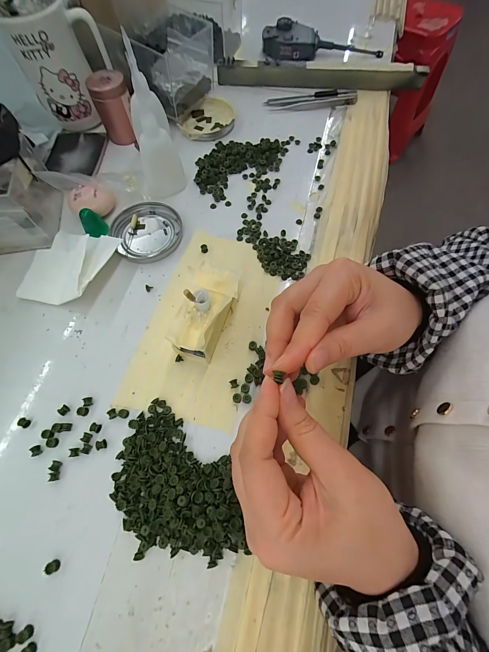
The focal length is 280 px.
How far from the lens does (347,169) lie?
341 mm

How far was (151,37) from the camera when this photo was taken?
399 millimetres

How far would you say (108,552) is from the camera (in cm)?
20.4

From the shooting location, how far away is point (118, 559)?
202 mm

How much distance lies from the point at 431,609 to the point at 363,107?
1.708 ft

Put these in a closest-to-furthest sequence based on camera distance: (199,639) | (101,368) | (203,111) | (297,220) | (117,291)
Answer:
(199,639) < (101,368) < (117,291) < (297,220) < (203,111)

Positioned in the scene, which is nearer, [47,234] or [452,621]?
[452,621]

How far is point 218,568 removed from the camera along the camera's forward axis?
198mm

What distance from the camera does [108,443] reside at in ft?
0.76

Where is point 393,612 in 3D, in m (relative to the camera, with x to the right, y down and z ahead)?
(0.068, 0.132, 0.130)

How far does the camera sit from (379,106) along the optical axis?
0.41 meters

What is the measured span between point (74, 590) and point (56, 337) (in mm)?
199

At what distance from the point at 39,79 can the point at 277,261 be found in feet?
1.18

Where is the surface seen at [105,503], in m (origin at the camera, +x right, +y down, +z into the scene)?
(-0.105, 0.135, 0.214)

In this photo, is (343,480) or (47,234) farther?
(47,234)

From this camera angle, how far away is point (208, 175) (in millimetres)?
348

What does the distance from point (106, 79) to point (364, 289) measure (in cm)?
38.1

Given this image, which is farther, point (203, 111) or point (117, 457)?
point (203, 111)

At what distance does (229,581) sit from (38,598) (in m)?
0.13

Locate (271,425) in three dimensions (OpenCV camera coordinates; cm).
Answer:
(1.4, 5.2, 14.7)

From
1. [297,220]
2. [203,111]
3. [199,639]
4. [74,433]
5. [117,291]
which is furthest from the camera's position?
[203,111]

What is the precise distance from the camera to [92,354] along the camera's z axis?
26.5 centimetres

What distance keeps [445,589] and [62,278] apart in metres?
0.36
